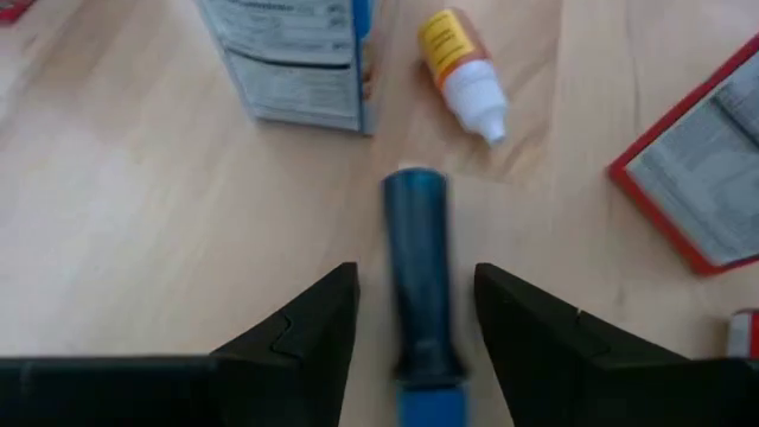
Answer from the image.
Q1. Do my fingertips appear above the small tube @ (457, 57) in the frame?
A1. no

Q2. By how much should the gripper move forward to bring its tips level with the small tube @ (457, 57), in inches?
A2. 1.0

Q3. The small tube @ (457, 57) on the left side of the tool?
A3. no

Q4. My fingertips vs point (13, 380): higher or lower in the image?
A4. higher

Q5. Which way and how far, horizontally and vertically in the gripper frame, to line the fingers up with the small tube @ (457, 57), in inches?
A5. 0.5 to the right / 2.4 up

